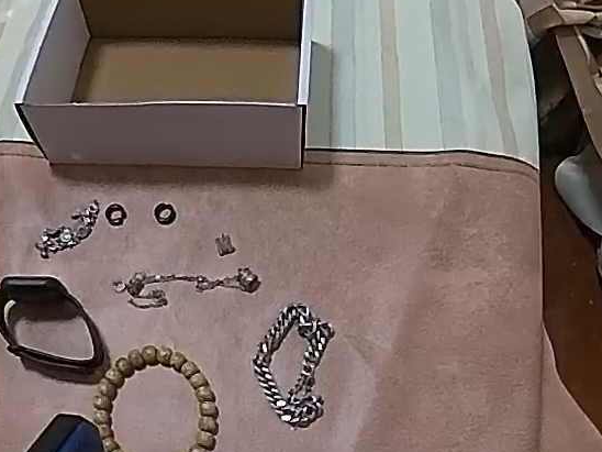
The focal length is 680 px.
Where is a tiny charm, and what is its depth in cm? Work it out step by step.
Location: (302, 406)
Opposite edges: (283, 421), (298, 304)
Size in pixels = √((298 - 283)² + (421 - 304)²) = 118 px
Real size ≈ 6.9 cm
Distance from the camera = focal length × real size / size in pixels = 680 × 6.9 / 118 = 39.8 cm
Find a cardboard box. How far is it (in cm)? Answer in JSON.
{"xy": [156, 64], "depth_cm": 46.2}
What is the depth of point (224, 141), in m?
0.406
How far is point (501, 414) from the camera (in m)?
0.380
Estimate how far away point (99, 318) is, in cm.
37.6
